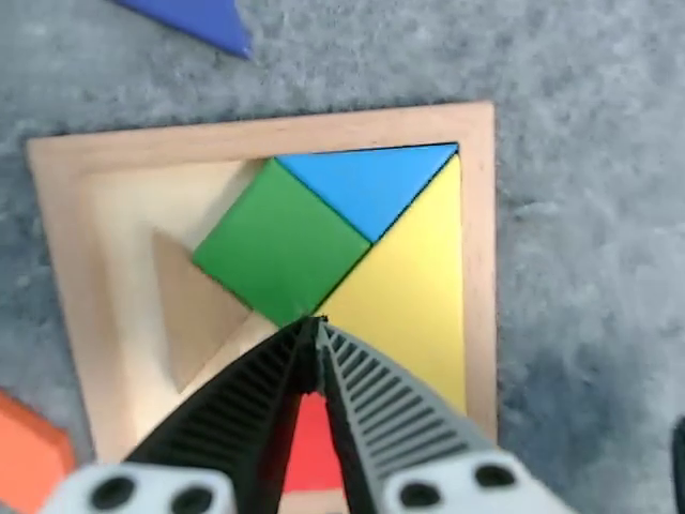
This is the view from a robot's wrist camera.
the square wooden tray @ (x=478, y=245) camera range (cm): 13.3
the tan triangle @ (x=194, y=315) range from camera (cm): 13.9
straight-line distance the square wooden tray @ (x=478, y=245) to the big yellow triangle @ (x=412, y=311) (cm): 2.6
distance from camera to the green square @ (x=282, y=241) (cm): 13.1
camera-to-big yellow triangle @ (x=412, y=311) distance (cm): 13.6
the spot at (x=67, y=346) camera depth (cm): 14.6
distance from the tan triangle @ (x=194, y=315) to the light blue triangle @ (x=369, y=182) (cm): 6.3
